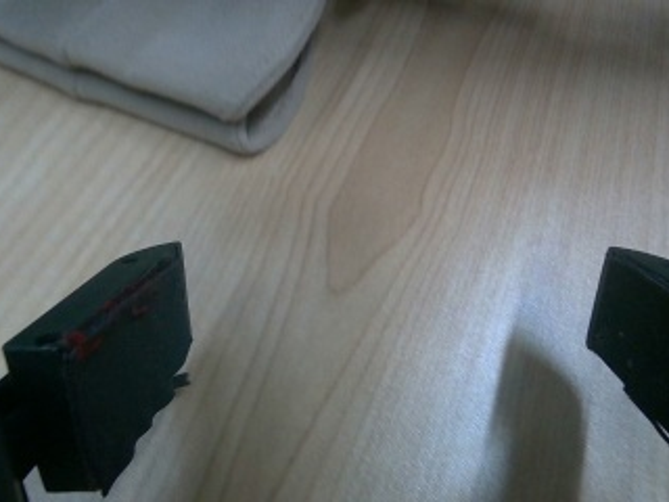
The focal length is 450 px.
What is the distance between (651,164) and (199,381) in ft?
0.453

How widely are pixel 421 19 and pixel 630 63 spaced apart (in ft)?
0.241

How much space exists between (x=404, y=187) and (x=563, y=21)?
99mm

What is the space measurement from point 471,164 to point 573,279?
4.2cm

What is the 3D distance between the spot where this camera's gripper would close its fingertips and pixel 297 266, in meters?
0.022

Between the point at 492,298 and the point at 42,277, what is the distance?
10.9 centimetres

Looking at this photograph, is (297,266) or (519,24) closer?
(297,266)

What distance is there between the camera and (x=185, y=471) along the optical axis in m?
0.090

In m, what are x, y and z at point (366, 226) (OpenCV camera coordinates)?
(0.009, -0.006, 0.118)

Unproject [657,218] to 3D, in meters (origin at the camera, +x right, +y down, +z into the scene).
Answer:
(0.089, -0.009, 0.122)

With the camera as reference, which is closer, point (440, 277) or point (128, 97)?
point (440, 277)

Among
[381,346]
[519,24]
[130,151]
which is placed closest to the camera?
[381,346]

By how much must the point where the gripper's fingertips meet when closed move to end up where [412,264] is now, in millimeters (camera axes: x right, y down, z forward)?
(6, -3, 1)

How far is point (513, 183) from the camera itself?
127 mm

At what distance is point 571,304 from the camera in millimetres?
109

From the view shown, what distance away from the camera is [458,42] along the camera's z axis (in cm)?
15.5

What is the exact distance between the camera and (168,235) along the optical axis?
116 millimetres

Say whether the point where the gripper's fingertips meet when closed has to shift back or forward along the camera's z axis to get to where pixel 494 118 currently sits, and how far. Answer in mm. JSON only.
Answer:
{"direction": "forward", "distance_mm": 26}

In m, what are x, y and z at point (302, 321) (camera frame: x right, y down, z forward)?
(-0.007, 0.016, 0.106)

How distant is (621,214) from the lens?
12.2 cm

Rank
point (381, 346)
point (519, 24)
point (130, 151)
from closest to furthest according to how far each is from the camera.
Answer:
point (381, 346) < point (130, 151) < point (519, 24)

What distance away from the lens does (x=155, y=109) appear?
0.130 meters

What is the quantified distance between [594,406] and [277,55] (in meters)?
0.115

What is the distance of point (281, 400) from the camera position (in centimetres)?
9.7

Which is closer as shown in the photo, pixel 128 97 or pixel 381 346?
pixel 381 346

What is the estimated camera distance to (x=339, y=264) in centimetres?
11.3

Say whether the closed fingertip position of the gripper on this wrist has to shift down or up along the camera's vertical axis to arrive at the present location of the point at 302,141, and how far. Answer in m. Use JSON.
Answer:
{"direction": "up", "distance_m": 0.038}
